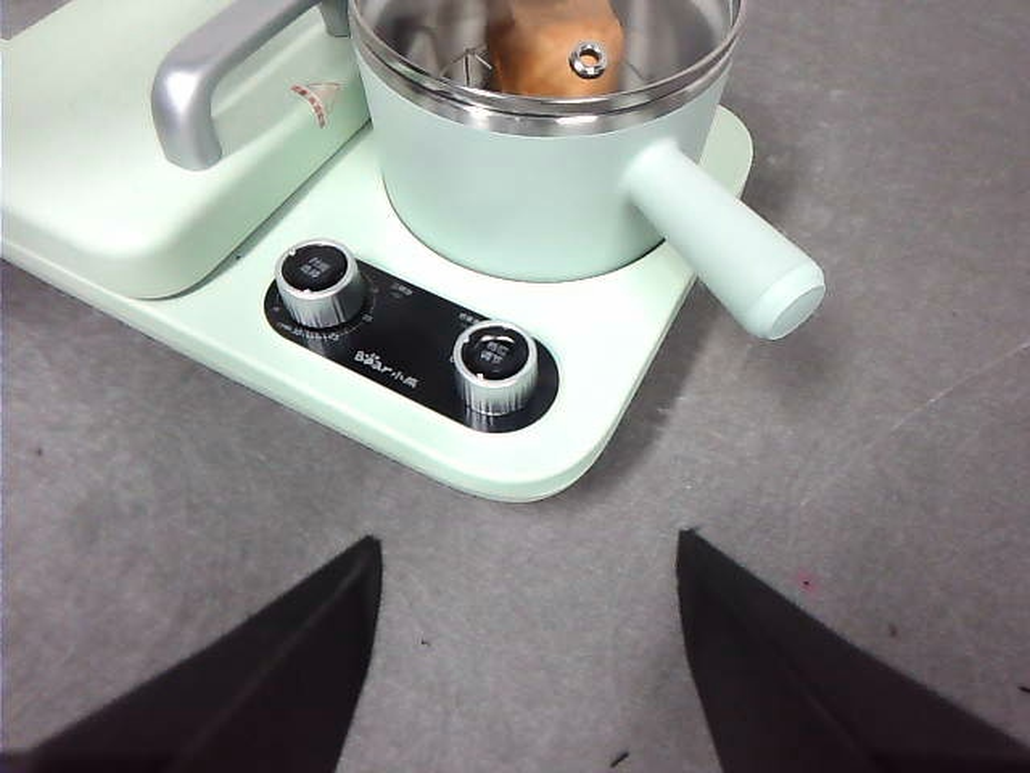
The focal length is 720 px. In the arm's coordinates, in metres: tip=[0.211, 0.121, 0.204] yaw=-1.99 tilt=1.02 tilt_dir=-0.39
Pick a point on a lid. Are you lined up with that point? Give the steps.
Lid: pixel (499, 65)
Spot straight below the gripper: (544, 762)
Gap right in the picture: about -0.016 m
Gap up in the picture: about 0.250 m
Picture right, in the arm's axes = (cos(yaw), sin(yaw)) = (cos(-1.99), sin(-1.99)) = (-0.407, -0.913)
Picture up, in the arm's axes = (-sin(yaw), cos(yaw)) = (0.913, -0.407)
Move = gap right * picture right + gap up * picture up = -0.016 * (-0.407, -0.913) + 0.250 * (0.913, -0.407) = (0.235, -0.087) m
Goal = tip + move = (0.211, 0.121) + (0.235, -0.087) = (0.446, 0.034) m
Length of the move = sqrt(0.235^2 + (-0.087)^2) = 0.251 m
Lined up (within 0.02 m)? 0.251 >= 0.02, so no
